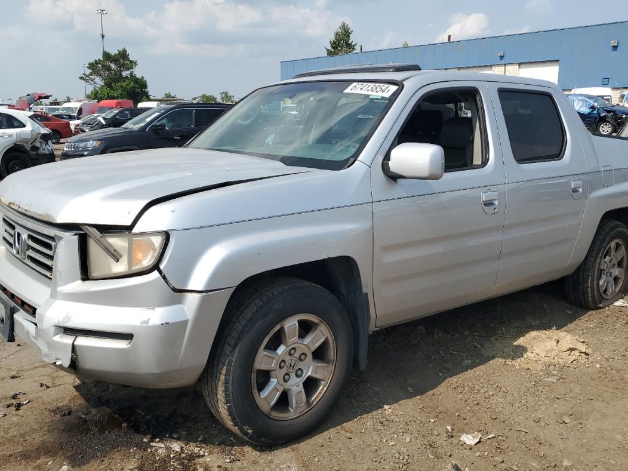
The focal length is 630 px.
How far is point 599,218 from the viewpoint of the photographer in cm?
487

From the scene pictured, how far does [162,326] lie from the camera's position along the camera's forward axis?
8.51 ft

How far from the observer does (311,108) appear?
3.86 metres

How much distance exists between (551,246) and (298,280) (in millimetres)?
2257

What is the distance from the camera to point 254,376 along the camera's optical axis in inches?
115

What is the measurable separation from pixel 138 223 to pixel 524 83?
123 inches

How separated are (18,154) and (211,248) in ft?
43.0

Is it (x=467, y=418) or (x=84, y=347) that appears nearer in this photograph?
(x=84, y=347)

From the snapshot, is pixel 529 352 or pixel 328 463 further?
pixel 529 352

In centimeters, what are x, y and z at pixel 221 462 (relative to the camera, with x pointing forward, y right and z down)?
(298, -44, 109)

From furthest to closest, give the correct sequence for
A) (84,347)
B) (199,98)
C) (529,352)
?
(199,98), (529,352), (84,347)

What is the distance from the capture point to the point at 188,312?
2.64 metres

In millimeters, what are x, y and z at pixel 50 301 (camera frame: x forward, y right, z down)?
(2754, -1160, 292)

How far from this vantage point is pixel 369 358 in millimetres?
4207

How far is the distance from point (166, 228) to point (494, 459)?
6.39ft

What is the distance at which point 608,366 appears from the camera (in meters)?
4.21

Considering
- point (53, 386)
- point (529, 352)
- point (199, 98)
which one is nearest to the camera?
point (53, 386)

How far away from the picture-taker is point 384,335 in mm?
4584

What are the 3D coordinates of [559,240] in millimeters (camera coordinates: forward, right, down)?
(4495, 1761, 35)

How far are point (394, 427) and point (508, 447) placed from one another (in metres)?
0.59

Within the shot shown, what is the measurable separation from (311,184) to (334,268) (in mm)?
489

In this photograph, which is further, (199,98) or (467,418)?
(199,98)

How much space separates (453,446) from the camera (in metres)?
3.18
